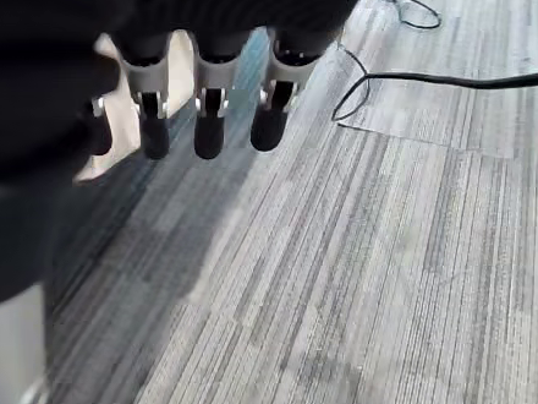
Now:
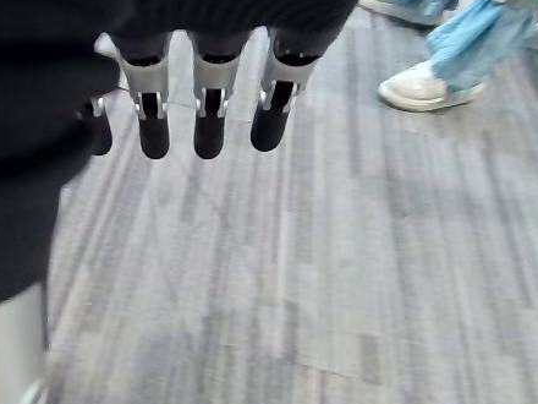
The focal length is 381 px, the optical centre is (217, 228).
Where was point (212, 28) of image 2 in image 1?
on the gripper
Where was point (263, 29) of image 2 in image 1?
on the gripper
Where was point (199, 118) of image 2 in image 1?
moved
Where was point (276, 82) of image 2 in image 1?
on the gripper
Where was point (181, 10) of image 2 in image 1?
on the gripper
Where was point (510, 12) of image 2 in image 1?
out of view
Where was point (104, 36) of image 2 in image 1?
on the gripper
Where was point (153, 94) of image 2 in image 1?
on the gripper
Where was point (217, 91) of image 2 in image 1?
on the gripper
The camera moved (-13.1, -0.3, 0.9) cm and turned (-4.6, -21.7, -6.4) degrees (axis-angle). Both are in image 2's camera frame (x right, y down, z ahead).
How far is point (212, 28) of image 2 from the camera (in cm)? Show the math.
In image 1: it moves with the camera, so can't triangulate
Depth by eye ≈ 7.5 cm
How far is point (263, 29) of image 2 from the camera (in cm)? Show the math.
In image 1: it moves with the camera, so can't triangulate
Depth by eye ≈ 7.5 cm
